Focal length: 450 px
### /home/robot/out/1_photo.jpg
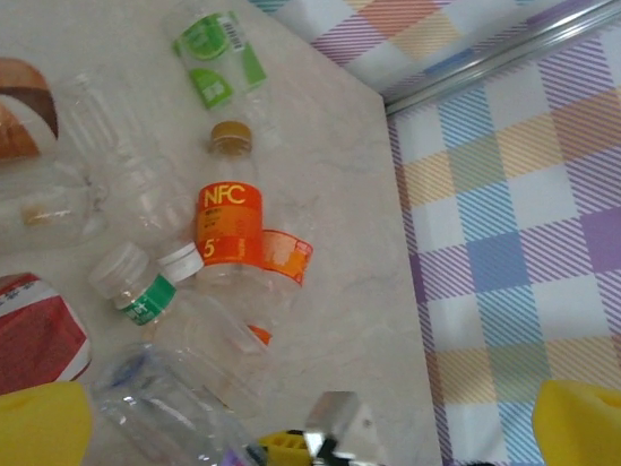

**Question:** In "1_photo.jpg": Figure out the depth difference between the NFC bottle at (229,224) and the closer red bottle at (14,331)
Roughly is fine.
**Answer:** approx. 15cm

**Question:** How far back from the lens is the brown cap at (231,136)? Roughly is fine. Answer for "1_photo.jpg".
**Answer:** approx. 42cm

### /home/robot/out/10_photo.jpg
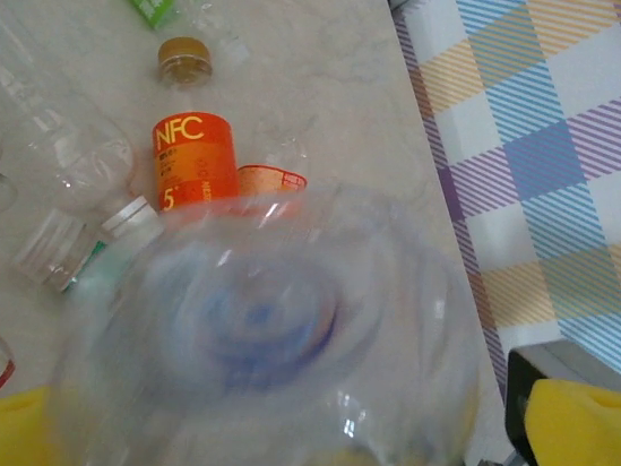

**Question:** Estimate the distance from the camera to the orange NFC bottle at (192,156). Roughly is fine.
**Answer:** approx. 30cm

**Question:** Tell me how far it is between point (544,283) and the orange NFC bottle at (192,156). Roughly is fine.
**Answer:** approx. 54cm

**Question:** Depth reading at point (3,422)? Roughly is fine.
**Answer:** approx. 7cm

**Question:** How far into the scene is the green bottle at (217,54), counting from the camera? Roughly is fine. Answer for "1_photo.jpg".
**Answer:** approx. 42cm

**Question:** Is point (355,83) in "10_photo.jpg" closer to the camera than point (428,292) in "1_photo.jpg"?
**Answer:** yes

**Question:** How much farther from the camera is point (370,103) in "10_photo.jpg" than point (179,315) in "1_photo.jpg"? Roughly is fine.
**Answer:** 22cm

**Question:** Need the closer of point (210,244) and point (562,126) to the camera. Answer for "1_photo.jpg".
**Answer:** point (210,244)

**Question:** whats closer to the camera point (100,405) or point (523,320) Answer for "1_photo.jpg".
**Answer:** point (100,405)

